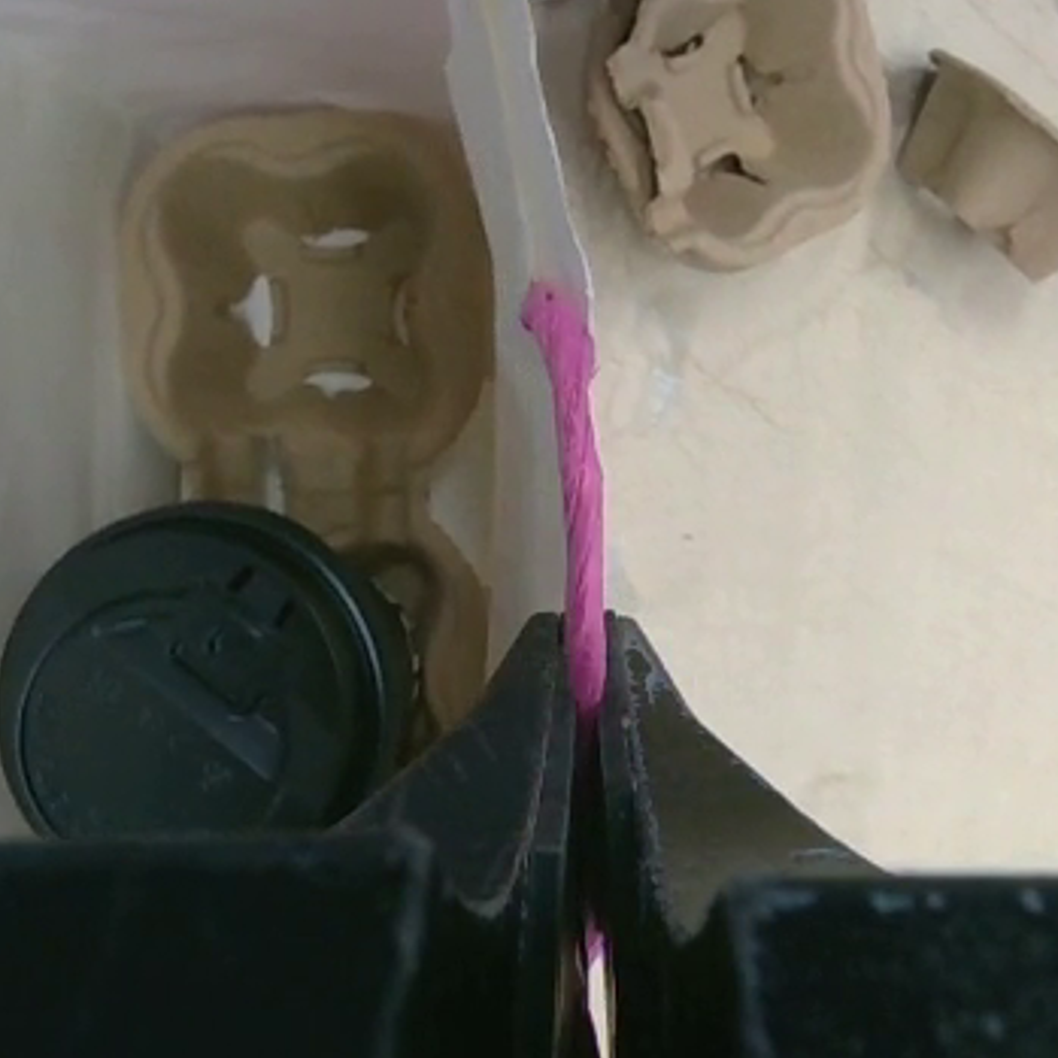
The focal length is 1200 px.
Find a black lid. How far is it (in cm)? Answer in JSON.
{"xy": [207, 674], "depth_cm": 23.8}
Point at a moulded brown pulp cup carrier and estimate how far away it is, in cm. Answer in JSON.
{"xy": [741, 110], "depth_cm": 45.3}
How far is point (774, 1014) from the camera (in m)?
0.032
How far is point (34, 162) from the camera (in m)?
0.298
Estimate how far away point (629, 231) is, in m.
0.457
